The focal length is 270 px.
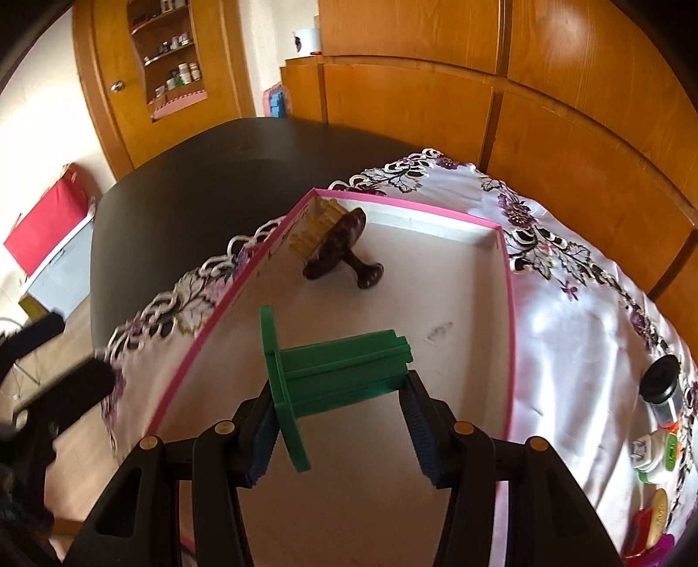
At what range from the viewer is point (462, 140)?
36.1cm

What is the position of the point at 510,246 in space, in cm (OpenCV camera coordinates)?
(17.9, -6.3, 24.2)

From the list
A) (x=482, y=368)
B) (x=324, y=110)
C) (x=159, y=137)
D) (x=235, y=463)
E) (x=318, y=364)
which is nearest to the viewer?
(x=235, y=463)

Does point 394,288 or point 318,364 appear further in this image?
point 394,288

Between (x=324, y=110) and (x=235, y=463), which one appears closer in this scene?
(x=235, y=463)

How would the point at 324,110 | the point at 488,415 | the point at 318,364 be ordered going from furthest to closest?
the point at 324,110 → the point at 488,415 → the point at 318,364

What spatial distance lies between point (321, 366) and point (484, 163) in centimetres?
44.1

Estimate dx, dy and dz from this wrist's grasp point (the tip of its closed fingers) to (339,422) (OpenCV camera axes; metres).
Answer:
(-0.003, 0.034, 0.021)

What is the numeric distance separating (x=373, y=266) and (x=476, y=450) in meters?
0.150

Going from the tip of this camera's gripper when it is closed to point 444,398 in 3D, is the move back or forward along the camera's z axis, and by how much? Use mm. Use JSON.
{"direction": "forward", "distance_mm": 25}

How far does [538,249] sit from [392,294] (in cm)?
19.1

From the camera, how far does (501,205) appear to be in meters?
0.280

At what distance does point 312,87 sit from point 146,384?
67.4cm

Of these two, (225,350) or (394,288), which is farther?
(394,288)

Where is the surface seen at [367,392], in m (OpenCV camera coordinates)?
(0.011, 0.037, 0.109)

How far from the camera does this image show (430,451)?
74 millimetres

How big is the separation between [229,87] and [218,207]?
5.588ft

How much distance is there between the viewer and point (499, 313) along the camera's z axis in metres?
0.170

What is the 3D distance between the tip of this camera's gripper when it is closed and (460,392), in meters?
0.081

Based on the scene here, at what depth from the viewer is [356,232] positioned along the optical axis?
180mm

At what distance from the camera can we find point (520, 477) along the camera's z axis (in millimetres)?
57

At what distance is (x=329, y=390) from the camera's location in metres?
0.103

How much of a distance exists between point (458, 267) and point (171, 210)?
397mm

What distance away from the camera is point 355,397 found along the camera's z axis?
0.108m

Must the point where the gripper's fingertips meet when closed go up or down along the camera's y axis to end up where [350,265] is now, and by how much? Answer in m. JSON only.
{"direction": "up", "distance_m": 0.066}

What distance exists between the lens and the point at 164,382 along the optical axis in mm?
169

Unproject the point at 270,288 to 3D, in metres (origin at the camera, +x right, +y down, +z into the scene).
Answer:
(-0.059, -0.014, 0.212)
